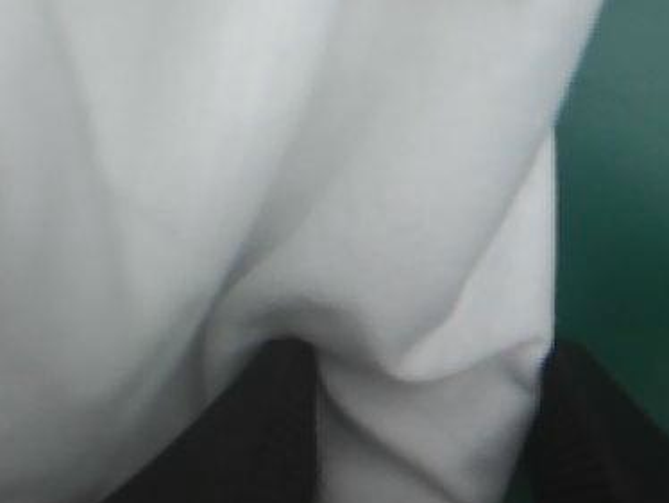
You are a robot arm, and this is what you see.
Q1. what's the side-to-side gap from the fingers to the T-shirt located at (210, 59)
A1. Taken left-right from the claw, the T-shirt is located 26 mm to the left.

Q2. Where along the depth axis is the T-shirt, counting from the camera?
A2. The T-shirt lies at roughly 107 mm from the camera.

